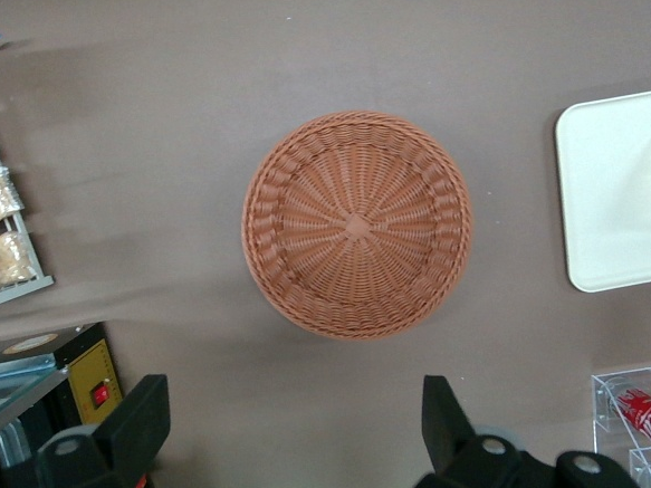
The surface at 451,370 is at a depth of 64.0 centimetres.
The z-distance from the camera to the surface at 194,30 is 56.7 centimetres.
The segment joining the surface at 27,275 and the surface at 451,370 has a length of 60.5 centimetres.
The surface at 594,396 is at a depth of 64.9 centimetres.
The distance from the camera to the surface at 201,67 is 57.3 centimetres.
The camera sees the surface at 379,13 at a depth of 56.6 centimetres.
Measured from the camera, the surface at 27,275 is 57.8 centimetres away.
